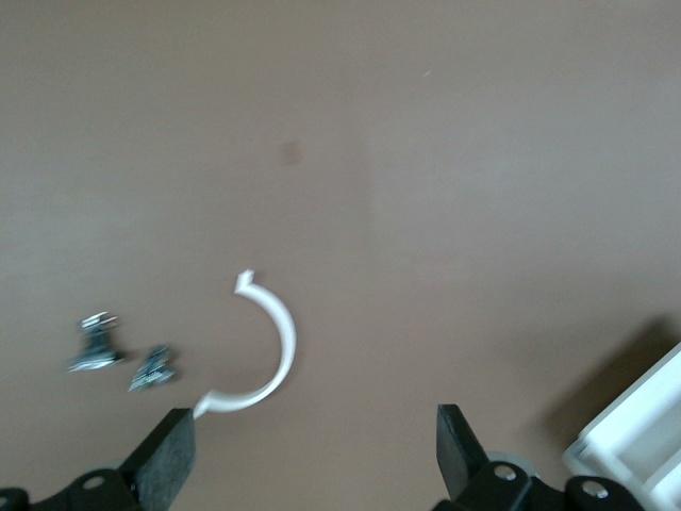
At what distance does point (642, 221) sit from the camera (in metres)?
0.575

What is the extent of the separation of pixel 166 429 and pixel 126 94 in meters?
0.525

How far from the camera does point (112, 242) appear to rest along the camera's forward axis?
526mm

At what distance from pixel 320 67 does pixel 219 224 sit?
245mm

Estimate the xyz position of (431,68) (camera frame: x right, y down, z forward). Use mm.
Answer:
(118, -258, 552)

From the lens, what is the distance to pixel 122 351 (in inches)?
20.82

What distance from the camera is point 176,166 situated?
1.741 ft

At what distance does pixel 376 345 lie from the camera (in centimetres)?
55.2

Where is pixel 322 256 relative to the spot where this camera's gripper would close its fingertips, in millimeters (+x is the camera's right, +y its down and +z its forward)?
(-17, -68, 381)

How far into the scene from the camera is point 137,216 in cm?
52.8

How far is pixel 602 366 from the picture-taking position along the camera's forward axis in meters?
0.574

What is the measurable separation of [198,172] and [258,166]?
7.7 cm

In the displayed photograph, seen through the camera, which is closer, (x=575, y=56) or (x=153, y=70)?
(x=153, y=70)

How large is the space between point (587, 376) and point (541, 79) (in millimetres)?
418

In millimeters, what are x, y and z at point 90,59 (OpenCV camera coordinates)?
(-323, -257, 522)

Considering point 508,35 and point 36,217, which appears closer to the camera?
point 36,217

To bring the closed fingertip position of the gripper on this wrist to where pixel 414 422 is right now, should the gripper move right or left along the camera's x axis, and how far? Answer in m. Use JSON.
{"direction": "right", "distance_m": 0.106}

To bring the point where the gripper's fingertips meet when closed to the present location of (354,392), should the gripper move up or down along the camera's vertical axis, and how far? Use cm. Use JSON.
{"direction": "down", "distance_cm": 11.4}

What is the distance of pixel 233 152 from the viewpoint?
0.536 m

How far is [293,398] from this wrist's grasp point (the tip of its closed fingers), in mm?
403

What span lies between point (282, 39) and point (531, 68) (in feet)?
1.116

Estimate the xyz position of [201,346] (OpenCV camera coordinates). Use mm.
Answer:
(-185, 112, 536)

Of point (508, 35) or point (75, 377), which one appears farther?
point (508, 35)

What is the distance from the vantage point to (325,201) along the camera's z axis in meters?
0.545

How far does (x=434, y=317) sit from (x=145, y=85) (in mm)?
485
